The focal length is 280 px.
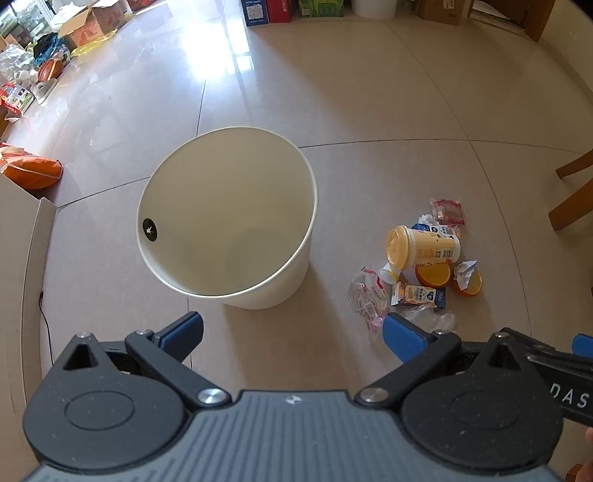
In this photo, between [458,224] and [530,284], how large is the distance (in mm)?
238

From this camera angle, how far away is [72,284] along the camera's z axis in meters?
0.561

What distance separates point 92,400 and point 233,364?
0.493 meters

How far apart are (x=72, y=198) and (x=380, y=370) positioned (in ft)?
3.152

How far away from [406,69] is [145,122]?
3.006ft

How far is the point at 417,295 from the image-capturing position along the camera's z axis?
487 millimetres

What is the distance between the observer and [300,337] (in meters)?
0.513

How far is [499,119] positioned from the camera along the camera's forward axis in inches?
25.87

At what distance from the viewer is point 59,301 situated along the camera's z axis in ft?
1.795

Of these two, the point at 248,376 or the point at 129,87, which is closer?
the point at 248,376

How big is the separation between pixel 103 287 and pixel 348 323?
56.7 centimetres

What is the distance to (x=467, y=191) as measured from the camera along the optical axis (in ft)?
1.885

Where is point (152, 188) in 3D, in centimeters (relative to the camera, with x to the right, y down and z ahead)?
(-20.4, -9.1, 35.8)

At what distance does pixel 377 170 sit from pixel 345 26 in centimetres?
84.9

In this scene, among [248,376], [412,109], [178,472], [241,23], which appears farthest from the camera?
[241,23]

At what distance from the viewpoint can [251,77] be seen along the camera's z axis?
78.1 cm

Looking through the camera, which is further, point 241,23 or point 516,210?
point 241,23

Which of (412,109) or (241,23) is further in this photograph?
(241,23)

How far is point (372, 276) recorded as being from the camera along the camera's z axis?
54.1 centimetres

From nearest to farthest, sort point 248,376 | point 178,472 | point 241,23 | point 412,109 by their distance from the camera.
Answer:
point 178,472 < point 248,376 < point 412,109 < point 241,23

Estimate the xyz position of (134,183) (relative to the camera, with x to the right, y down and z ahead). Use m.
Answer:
(-0.430, -0.184, 0.648)

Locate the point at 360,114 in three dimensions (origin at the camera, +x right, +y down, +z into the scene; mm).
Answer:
(188, -386, 698)

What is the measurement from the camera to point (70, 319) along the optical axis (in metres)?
0.530
